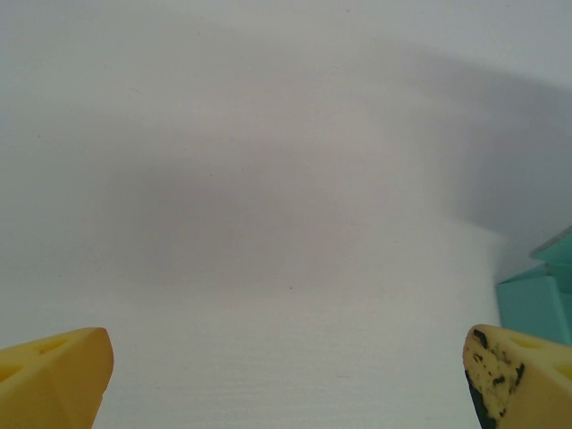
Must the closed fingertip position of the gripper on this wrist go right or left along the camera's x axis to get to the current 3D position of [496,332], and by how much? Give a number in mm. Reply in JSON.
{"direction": "right", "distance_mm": 49}

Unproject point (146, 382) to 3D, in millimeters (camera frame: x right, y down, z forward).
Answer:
(-70, 86, 177)

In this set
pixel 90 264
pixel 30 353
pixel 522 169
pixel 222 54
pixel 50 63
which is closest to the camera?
pixel 30 353

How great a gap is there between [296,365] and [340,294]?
5.0cm

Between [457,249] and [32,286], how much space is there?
10.45 inches

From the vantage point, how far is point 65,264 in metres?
0.184

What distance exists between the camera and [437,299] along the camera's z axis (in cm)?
23.6

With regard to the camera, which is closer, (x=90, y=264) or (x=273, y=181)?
(x=90, y=264)

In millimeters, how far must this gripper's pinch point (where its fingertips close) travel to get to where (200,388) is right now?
116

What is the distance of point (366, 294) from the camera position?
224 millimetres

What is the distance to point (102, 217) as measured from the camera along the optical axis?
196 mm

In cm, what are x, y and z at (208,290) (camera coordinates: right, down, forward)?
(-4.2, 4.3, 19.9)

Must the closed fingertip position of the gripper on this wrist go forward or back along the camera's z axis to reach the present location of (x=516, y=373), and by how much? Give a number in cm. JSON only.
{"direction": "back", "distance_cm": 1.8}

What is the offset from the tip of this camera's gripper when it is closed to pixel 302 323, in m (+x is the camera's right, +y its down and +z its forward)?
(0.010, 0.030, 0.115)

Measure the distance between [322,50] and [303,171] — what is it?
109mm

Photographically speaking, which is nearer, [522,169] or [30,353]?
[30,353]

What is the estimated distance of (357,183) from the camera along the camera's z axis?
0.247 m

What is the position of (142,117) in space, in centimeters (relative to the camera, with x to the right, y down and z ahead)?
(-8.9, -6.1, 22.1)

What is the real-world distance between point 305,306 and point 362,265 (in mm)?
48

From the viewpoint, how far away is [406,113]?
280mm

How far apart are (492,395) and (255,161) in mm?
181

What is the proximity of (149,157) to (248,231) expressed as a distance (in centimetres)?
7.5

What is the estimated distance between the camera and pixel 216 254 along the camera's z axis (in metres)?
0.207

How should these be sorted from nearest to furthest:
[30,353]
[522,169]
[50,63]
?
[30,353]
[50,63]
[522,169]

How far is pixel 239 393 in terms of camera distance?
0.187 meters

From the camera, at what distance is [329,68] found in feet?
0.895

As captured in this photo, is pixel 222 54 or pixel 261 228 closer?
pixel 261 228
